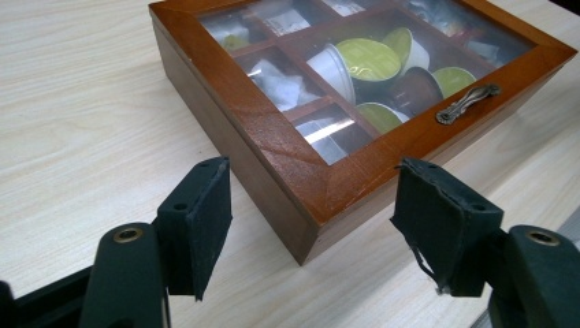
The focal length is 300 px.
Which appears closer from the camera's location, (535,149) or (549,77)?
(549,77)

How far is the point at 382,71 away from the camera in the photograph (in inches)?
8.69

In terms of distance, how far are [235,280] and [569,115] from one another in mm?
341

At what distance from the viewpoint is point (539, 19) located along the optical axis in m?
0.392

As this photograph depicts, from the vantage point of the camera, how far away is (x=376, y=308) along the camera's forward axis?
0.166m

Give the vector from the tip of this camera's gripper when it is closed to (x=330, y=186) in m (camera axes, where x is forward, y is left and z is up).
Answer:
(0.023, -0.009, -0.003)

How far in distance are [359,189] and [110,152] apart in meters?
0.169

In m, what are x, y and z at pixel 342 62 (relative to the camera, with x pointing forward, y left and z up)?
(0.206, -0.036, 0.071)

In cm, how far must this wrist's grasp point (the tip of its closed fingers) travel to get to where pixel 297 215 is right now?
3.2

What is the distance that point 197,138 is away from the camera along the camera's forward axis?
216 millimetres

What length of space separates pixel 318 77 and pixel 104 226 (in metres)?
0.159

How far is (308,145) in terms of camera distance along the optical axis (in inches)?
5.81

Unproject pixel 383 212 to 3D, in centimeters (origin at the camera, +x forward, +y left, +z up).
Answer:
(20.1, -6.3, -3.3)

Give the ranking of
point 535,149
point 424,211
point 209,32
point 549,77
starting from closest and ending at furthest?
point 424,211 → point 209,32 → point 549,77 → point 535,149

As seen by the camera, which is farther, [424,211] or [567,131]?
[567,131]

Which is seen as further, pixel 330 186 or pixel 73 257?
pixel 73 257

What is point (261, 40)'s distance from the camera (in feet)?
0.686

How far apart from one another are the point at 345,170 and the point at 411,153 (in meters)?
0.038

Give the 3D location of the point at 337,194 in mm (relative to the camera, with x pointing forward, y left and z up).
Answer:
(135, -21, -14)

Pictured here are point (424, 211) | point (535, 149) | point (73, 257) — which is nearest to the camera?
point (424, 211)

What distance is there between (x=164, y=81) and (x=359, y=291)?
0.217m

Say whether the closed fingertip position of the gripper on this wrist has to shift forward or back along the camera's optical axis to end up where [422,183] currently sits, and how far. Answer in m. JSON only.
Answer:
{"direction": "back", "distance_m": 0.034}

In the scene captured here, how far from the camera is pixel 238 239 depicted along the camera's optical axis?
178 millimetres

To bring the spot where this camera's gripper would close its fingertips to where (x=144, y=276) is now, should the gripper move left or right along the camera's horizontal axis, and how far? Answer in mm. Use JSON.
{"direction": "left", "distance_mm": 36}

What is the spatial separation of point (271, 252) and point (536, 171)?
0.224m

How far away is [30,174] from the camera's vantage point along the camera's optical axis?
0.610 feet

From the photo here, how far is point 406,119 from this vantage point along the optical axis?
179 millimetres
